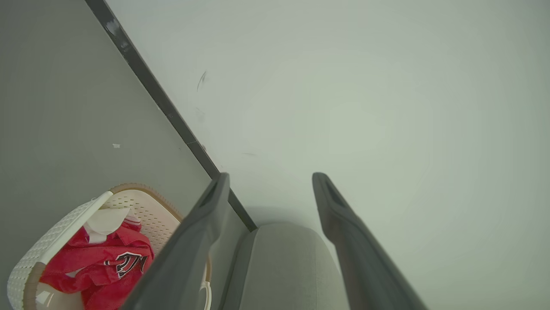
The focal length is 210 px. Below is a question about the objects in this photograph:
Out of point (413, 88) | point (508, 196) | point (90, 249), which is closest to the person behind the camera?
point (90, 249)

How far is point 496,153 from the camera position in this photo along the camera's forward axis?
542 millimetres

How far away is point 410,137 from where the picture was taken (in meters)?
0.562

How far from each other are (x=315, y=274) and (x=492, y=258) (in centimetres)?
79.7

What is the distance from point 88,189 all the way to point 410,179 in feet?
2.683

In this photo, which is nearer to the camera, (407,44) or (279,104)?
(407,44)

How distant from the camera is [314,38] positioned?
462mm

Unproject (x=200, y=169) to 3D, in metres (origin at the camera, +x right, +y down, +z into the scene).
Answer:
(-0.249, 0.066, 0.718)

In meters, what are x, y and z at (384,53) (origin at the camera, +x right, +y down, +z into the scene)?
(0.245, -0.214, 0.457)

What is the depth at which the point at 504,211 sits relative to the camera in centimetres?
64.9

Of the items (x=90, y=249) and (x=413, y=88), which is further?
(x=413, y=88)

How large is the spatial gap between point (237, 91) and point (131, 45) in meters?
0.292

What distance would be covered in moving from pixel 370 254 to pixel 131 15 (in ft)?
2.162

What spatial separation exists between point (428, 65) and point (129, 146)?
0.712 meters

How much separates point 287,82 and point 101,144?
43.9cm

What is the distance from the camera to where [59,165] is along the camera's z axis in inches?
14.20

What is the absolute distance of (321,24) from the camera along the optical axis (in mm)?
444

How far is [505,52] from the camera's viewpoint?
41.0 centimetres

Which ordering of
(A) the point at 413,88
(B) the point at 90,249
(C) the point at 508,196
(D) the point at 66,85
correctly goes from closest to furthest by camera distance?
(B) the point at 90,249, (D) the point at 66,85, (A) the point at 413,88, (C) the point at 508,196

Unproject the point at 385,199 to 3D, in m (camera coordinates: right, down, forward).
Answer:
(0.380, 0.169, 0.709)

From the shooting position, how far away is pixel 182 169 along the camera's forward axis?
2.103 ft

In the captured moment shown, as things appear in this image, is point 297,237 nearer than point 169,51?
No

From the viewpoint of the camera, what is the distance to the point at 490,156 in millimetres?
550
